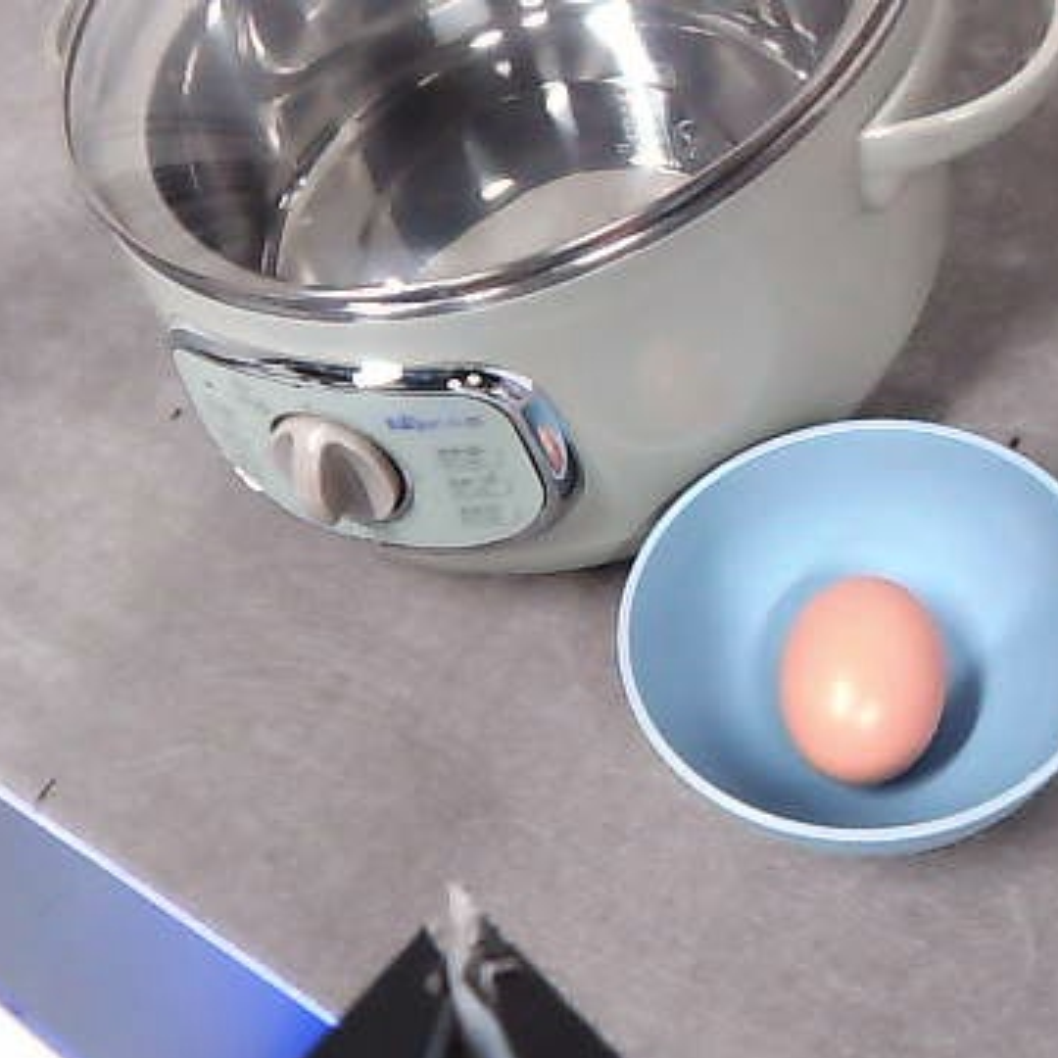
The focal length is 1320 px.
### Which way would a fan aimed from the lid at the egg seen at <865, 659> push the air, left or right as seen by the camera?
Right

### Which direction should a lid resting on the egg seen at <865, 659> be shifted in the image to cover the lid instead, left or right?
Left

